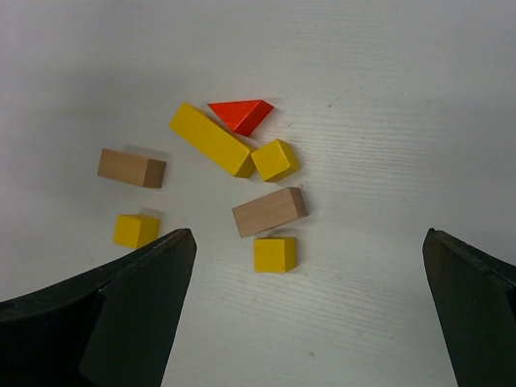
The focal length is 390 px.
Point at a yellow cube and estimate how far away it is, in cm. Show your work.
Pixel: (274, 253)
Edges: (254, 255), (295, 255)
Size in pixels = 295 − 254 = 41 px
Actual size ≈ 3.1 cm
Distance = focal length × actual size / size in pixels = 390 × 3.1 / 41 = 29.5 cm
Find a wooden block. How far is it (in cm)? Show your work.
Pixel: (280, 207)
Edges: (236, 223), (302, 199)
Size in pixels = √((302 − 236)² + (223 − 199)²) = 70 px
Actual size ≈ 5.3 cm
Distance = focal length × actual size / size in pixels = 390 × 5.3 / 70 = 29.5 cm
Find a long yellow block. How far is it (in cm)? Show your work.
Pixel: (191, 122)
Edges: (177, 113), (253, 170)
Size in pixels = √((253 − 177)² + (170 − 113)²) = 95 px
Actual size ≈ 7.8 cm
Distance = focal length × actual size / size in pixels = 390 × 7.8 / 95 = 32.0 cm
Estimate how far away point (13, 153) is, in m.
0.394
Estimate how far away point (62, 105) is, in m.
0.378
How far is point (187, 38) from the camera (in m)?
0.341
